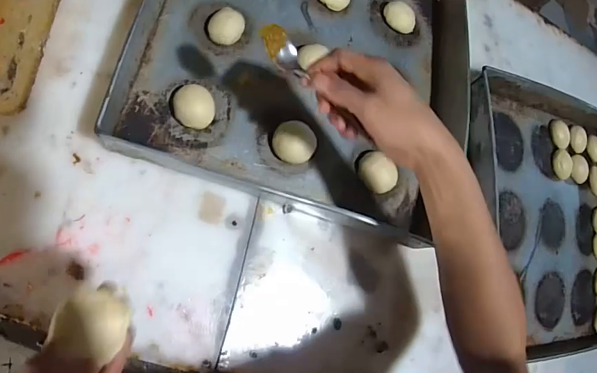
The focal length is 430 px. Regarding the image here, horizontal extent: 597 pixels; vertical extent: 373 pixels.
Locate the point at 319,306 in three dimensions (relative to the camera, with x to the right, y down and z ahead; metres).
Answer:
(0.030, 0.140, 0.497)

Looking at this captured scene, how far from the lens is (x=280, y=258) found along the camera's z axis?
493mm

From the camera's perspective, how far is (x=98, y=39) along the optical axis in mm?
466

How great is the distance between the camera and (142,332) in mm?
428

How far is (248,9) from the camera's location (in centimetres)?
53.3

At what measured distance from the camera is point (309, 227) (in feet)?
1.671

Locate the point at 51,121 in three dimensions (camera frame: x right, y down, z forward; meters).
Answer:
(-0.283, -0.081, 0.436)

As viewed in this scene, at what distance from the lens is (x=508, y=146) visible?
0.629 m

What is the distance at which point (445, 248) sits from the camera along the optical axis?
0.368 meters

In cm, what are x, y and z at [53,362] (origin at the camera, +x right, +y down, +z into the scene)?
(-17.0, 13.0, 25.2)

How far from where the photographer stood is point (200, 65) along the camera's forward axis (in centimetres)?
49.7

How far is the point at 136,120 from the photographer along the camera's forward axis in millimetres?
459
